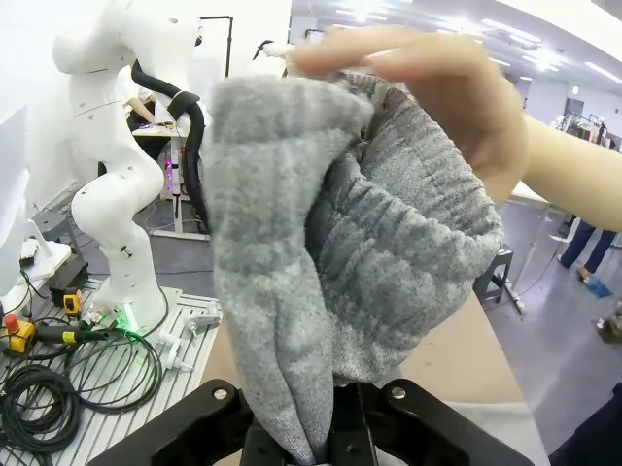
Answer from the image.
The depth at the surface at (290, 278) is 71 mm.
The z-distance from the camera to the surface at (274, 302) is 70 mm.
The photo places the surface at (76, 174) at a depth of 3037 mm.
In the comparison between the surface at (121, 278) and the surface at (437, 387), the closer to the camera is the surface at (437, 387).
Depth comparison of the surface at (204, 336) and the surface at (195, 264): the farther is the surface at (195, 264).
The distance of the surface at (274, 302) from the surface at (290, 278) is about 6 mm.
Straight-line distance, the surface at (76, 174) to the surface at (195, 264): 2027 mm.
